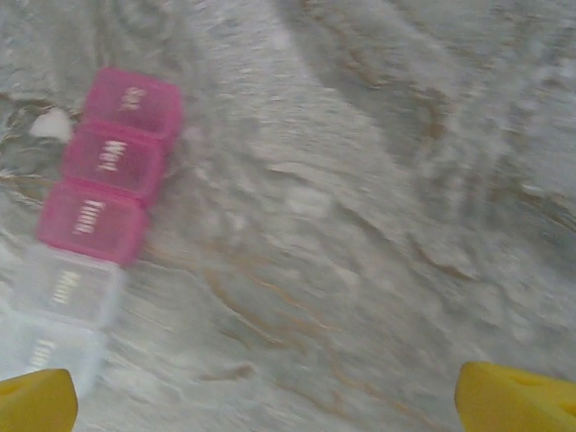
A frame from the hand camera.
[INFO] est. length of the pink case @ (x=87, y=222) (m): 0.04
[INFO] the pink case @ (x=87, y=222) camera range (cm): 16
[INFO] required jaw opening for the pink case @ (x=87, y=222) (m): 0.03
